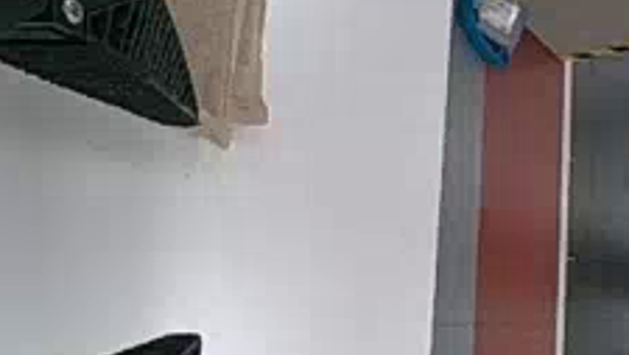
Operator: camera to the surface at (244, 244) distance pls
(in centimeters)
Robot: 38.7cm
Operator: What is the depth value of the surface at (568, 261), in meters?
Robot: 2.958m
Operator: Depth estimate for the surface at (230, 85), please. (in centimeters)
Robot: 38.3cm
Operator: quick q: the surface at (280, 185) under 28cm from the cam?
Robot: No
